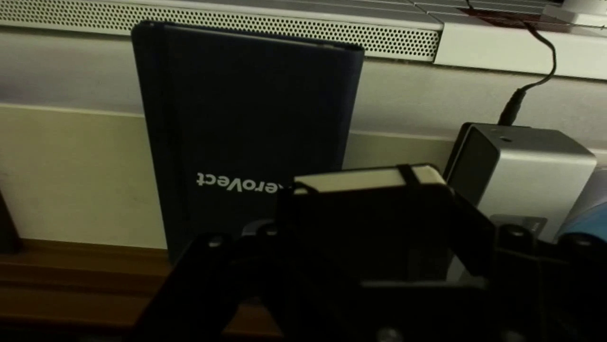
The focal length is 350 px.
1. closer one? pixel [484, 146] / the small black book at pixel [360, 179]
(A) the small black book at pixel [360, 179] (B) pixel [484, 146]
(A)
2. closer one? pixel [177, 241] / pixel [593, 64]
(A) pixel [177, 241] (B) pixel [593, 64]
(A)
3. closer one? pixel [96, 205] / pixel [439, 288]
(A) pixel [439, 288] (B) pixel [96, 205]
(A)
4. i need the depth for pixel [578, 109]
(A) 103.7 centimetres (B) 72.0 centimetres (C) 34.8 centimetres (D) 50.0 centimetres
(C)
5. the depth at pixel [139, 270]?
(A) 32.8 centimetres (B) 22.1 centimetres
(A)
